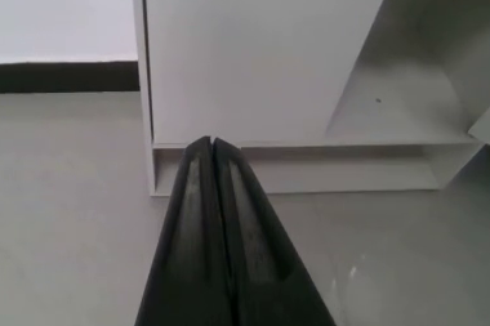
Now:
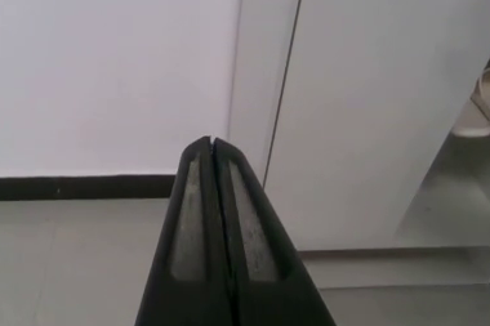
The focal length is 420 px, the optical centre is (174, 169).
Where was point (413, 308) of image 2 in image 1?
[352, 216]
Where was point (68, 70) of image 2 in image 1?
out of view
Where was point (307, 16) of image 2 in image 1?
out of view
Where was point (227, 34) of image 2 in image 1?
out of view
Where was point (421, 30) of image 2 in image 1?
out of view
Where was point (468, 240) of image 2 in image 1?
[420, 136]
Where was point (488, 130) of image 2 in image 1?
out of view
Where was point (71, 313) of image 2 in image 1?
out of view
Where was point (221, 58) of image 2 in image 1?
out of view
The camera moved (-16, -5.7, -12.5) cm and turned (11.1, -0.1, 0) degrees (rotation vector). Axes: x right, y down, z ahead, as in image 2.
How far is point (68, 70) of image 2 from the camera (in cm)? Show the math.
Same point in image 1: out of view, so can't triangulate
Depth ~ 75.5 cm
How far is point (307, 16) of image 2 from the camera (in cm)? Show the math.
Same point in image 1: out of view, so can't triangulate
Depth ~ 43.2 cm
